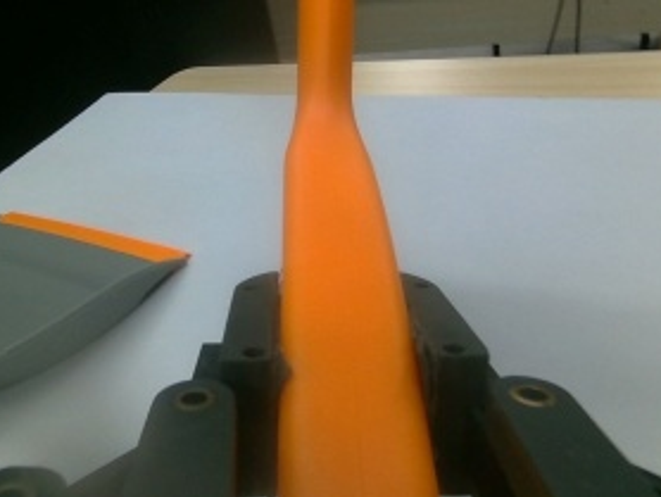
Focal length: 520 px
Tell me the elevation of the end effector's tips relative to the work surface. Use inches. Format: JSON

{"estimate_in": 3.1}

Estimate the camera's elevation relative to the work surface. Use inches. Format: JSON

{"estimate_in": 6.3}

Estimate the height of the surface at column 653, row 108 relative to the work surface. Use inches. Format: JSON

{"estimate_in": 0.0}

